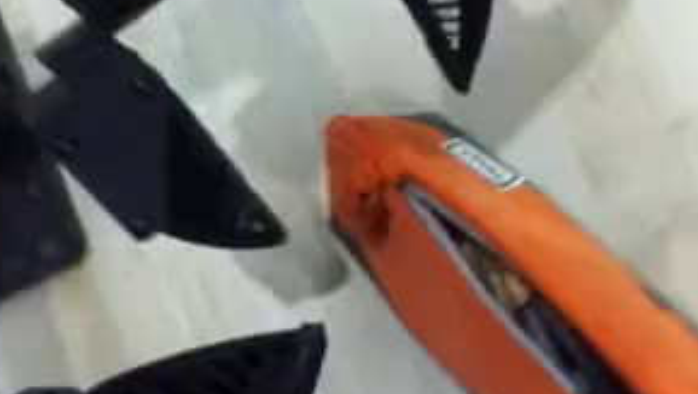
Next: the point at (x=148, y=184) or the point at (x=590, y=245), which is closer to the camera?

the point at (x=148, y=184)

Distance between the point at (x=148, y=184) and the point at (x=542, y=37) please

0.220 metres

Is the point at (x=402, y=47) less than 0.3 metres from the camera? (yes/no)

no

